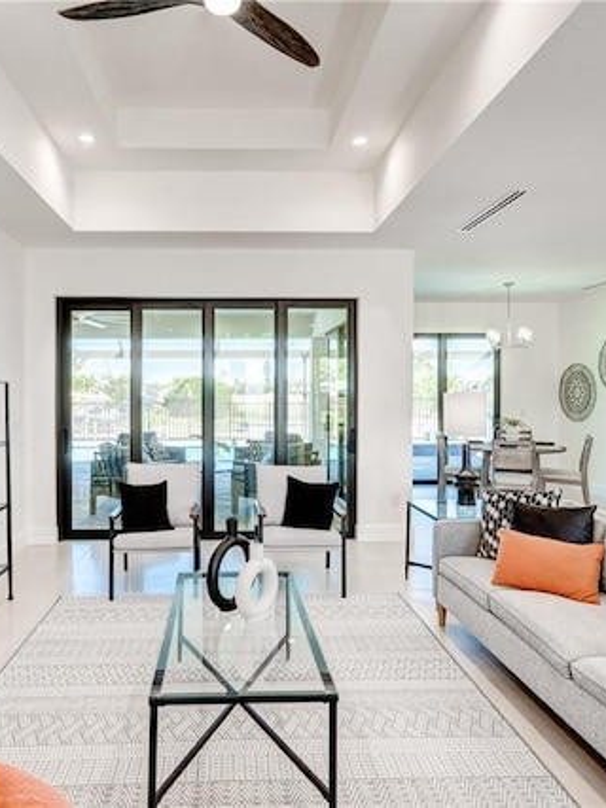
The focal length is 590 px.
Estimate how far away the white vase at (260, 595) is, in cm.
247.3
